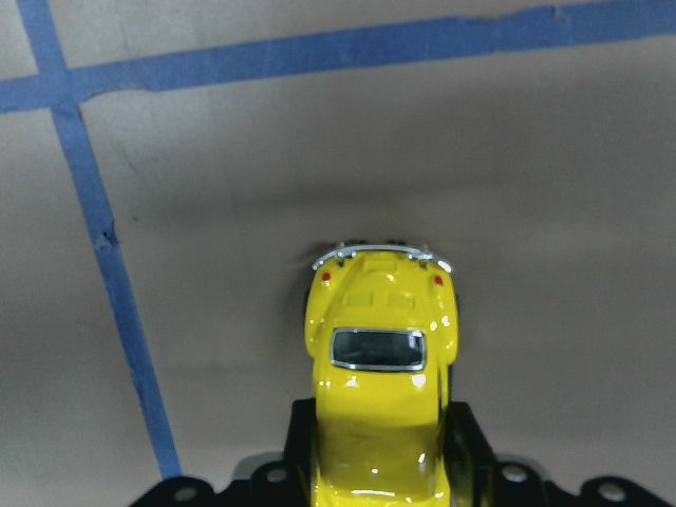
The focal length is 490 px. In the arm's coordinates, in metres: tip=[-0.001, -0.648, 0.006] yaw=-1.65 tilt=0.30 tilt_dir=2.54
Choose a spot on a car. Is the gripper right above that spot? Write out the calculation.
Car: at (377, 349)
Where the gripper would land: (378, 430)
Error right in the picture ≈ 0.000 m
Error up in the picture ≈ 0.040 m
Picture right, in the arm's axes = (cos(yaw), sin(yaw)) = (cos(-1.65), sin(-1.65)) = (-0.079, -0.997)
Picture up, in the arm's axes = (-sin(yaw), cos(yaw)) = (0.997, -0.079)
Move = error right * picture right + error up * picture up = 0.000 * (-0.079, -0.997) + 0.040 * (0.997, -0.079) = (0.040, -0.003) m
New position = tip + move = (-0.001, -0.648) + (0.040, -0.003) = (0.039, -0.651) m
Distance to move = sqrt(0.040^2 + (-0.003)^2) = 0.040 m
Lined up (within 0.02 m)? 0.040 >= 0.02, so no
